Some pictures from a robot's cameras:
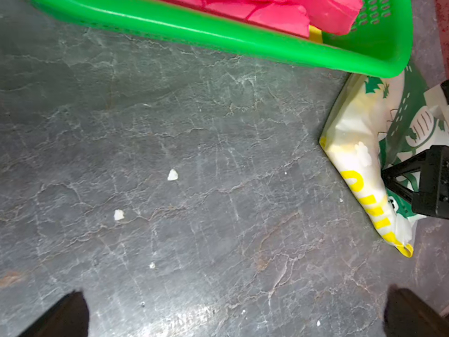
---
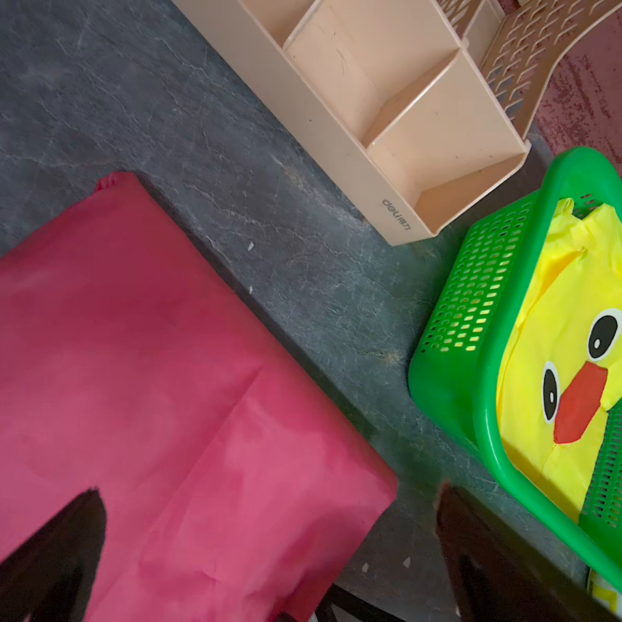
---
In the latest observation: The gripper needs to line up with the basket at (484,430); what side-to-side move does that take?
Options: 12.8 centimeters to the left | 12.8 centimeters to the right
12.8 centimeters to the right
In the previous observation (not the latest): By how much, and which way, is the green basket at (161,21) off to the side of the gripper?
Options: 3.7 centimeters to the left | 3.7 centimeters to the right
3.7 centimeters to the left
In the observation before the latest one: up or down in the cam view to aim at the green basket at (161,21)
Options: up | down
up
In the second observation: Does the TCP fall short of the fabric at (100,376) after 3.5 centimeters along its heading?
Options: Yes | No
Yes
